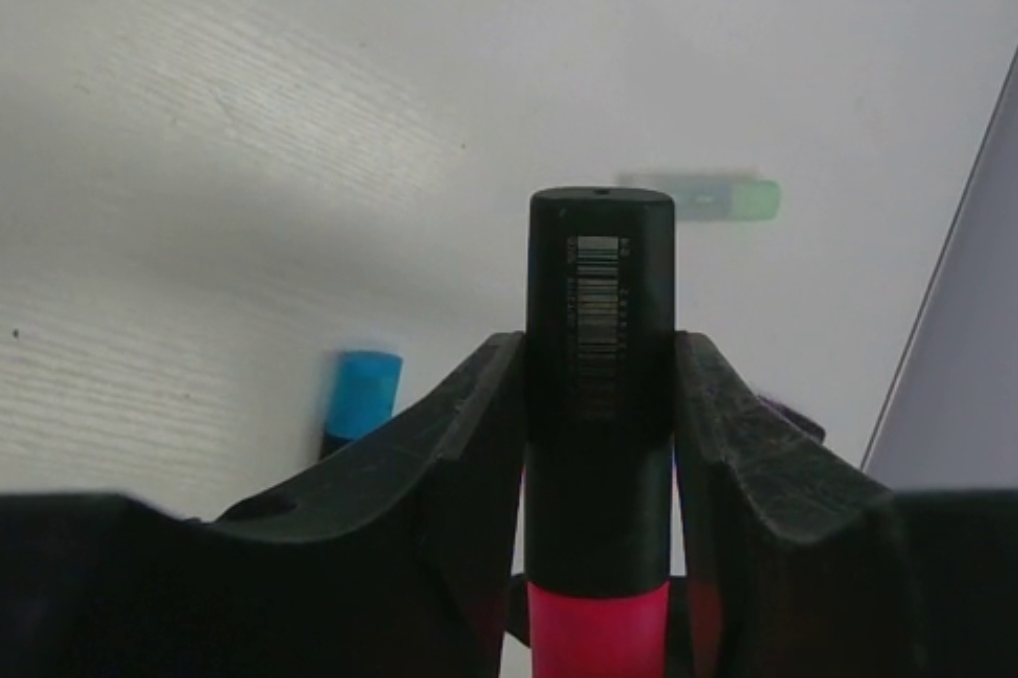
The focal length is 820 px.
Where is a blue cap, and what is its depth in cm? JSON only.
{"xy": [367, 381], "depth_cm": 32.9}
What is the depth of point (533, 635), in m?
0.16
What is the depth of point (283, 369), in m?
0.32
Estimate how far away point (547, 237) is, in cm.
13.5
